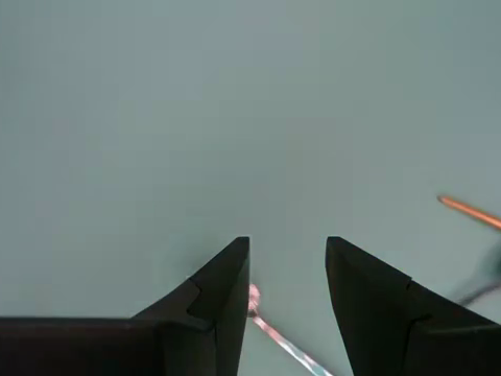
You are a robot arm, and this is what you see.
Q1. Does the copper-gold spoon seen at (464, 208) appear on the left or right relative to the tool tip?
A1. right

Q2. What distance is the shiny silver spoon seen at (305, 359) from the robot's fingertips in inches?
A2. 7.8

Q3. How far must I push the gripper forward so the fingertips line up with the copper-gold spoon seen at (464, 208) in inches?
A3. 6.7

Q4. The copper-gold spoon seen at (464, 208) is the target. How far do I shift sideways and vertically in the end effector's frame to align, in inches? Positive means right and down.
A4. (6.7, 2.3)

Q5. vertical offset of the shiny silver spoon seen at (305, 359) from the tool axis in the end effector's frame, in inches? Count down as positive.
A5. 6.4

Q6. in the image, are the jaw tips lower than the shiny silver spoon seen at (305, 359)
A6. no

